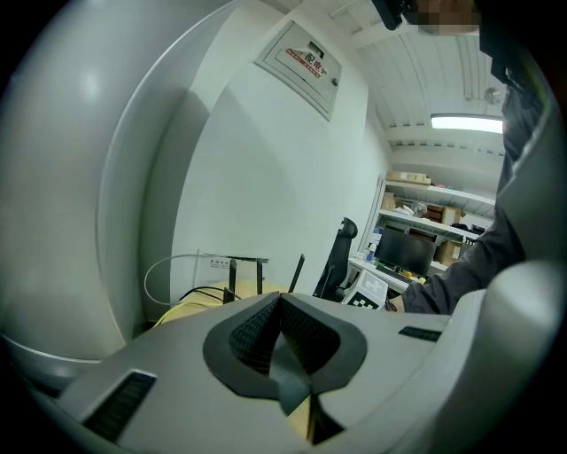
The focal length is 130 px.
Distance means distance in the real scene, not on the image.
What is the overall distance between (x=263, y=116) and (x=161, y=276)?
767 millimetres

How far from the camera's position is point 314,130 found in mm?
585

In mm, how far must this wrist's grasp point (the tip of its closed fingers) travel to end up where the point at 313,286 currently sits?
937

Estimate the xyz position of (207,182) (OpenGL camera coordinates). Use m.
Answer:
(-0.248, 0.139, -0.406)

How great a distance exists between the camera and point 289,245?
2.218 ft

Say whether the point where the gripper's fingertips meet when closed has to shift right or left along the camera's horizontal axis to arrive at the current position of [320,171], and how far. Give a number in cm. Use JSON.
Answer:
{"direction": "right", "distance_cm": 20.1}

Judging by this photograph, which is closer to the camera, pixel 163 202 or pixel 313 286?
pixel 163 202

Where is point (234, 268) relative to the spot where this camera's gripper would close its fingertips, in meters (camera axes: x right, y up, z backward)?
(-0.079, -0.015, -0.080)

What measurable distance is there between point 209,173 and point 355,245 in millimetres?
1891

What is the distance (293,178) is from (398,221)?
2139 millimetres

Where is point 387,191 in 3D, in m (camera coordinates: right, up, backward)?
(1.638, 0.485, -1.703)

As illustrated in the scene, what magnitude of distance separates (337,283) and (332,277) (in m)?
0.13

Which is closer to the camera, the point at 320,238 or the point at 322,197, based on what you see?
the point at 322,197

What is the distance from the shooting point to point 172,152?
0.40 m

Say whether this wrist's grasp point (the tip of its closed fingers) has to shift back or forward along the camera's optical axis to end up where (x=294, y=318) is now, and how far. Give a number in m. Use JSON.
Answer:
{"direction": "back", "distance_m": 0.033}

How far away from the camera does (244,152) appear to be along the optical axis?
44.7cm

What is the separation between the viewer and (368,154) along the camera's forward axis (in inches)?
54.82

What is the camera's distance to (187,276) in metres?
0.43

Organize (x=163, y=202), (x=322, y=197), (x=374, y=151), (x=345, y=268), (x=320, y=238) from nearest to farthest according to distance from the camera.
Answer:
(x=163, y=202), (x=322, y=197), (x=320, y=238), (x=345, y=268), (x=374, y=151)

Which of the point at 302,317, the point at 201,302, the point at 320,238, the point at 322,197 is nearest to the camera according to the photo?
the point at 302,317

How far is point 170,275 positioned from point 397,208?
2.36m

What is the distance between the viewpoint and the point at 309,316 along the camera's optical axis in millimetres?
65

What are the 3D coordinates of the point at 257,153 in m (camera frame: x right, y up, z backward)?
(-0.091, 0.267, -0.472)

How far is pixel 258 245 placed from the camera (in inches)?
22.67

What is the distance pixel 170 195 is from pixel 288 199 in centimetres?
47.9

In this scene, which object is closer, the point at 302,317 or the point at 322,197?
the point at 302,317

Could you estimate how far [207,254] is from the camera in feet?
1.50
